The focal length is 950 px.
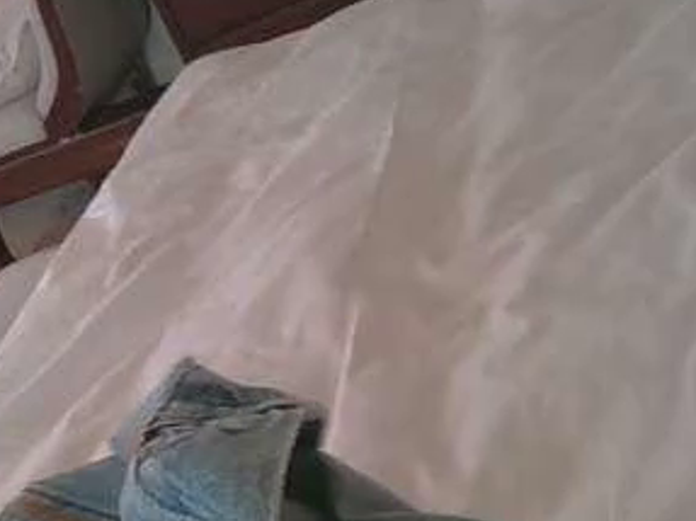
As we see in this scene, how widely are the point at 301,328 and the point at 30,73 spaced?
2561 millimetres

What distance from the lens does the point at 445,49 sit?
46.38 inches

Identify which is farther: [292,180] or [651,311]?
[292,180]

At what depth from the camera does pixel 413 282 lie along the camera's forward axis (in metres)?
0.776

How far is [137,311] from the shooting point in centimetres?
93.9

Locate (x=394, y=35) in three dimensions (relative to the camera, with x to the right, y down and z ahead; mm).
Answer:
(55, -288, 1283)

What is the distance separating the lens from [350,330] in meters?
0.746

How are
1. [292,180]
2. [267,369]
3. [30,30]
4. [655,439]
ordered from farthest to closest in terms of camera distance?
1. [30,30]
2. [292,180]
3. [267,369]
4. [655,439]

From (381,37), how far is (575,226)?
0.622 m

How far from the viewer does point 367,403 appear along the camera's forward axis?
0.667 m

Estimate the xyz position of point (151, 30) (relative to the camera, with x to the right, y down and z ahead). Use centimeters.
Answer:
(-74.0, -85.8, 360.4)

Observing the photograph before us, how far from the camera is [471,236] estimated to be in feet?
2.646

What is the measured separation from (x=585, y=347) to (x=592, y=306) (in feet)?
0.148

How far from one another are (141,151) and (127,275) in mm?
345

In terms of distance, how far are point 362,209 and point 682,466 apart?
0.443 metres

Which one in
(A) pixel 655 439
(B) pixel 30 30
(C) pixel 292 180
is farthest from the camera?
(B) pixel 30 30

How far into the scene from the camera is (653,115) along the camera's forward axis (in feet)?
2.867

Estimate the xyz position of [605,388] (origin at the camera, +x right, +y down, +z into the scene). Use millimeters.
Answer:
(153, 79, 592)

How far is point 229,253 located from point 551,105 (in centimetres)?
33.9

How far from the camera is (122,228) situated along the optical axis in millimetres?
1120

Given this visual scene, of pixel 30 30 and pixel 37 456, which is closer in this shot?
pixel 37 456

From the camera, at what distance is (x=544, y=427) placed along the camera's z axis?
0.583 meters

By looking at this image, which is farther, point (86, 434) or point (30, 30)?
point (30, 30)
